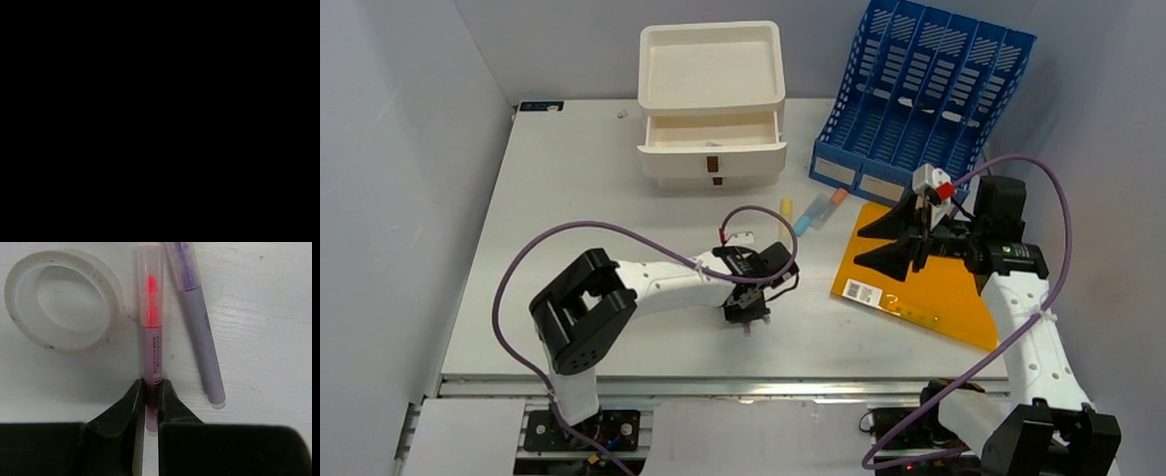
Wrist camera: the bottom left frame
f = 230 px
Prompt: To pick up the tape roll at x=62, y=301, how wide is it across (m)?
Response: Roughly 0.059 m.

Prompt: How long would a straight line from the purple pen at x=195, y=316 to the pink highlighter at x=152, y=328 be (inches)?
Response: Roughly 1.0 in in a straight line.

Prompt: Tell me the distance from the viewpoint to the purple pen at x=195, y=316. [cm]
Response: Roughly 12.5 cm from the viewpoint.

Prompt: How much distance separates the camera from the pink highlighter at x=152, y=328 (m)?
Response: 0.124 m, roughly.

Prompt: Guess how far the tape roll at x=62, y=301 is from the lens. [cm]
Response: Depth: 12.3 cm.

